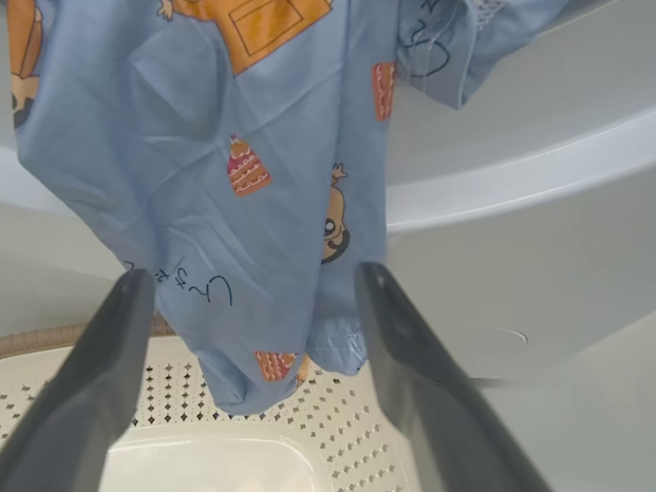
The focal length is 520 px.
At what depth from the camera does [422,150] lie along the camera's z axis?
0.678ft

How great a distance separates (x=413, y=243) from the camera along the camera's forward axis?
10.63 inches

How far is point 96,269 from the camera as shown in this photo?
0.824 ft

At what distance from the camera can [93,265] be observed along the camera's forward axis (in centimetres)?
24.7
